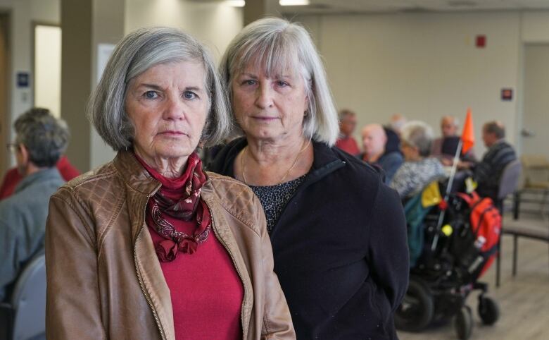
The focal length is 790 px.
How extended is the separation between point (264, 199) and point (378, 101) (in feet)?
40.0

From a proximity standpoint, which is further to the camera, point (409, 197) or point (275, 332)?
point (409, 197)

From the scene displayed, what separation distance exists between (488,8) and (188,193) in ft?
39.7

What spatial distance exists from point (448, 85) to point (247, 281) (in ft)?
40.2

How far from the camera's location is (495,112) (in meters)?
12.9

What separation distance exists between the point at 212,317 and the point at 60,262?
0.28 m

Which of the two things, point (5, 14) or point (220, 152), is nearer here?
point (220, 152)

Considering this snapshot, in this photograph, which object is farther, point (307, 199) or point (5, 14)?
point (5, 14)

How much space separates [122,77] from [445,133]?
950 centimetres

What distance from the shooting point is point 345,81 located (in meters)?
14.1

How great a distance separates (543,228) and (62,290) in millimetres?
6137

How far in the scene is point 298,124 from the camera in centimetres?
191

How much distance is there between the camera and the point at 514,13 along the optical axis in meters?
12.7

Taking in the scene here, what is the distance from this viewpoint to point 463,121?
1323 centimetres

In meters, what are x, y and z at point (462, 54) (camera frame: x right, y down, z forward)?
(3.09, -1.90, 13.08)

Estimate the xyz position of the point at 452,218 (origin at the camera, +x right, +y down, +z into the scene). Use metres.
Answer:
(1.21, 0.33, 5.41)

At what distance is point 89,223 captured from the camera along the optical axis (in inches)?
52.3

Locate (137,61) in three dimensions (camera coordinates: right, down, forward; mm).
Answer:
(-241, -192, 1397)

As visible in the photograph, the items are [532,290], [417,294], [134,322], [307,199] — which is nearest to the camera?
[134,322]

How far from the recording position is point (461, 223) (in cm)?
541

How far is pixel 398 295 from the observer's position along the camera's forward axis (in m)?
2.03

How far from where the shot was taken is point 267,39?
5.95 ft

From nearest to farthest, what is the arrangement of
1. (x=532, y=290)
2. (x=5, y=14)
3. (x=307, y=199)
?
(x=307, y=199) → (x=532, y=290) → (x=5, y=14)
